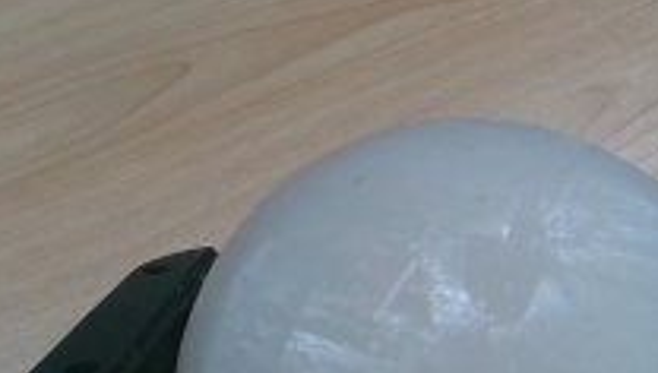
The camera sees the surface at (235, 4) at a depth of 21.2cm.
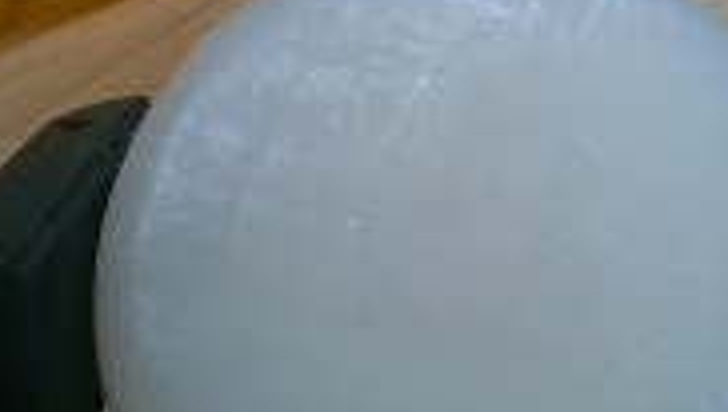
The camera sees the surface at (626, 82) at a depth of 7.3cm.
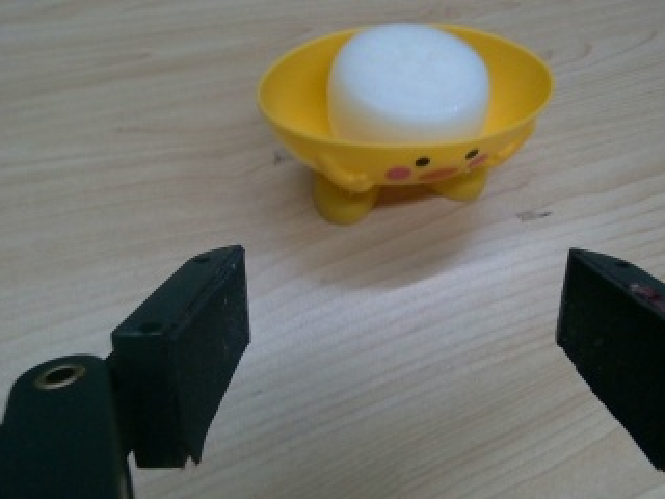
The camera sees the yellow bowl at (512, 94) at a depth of 20.5cm.
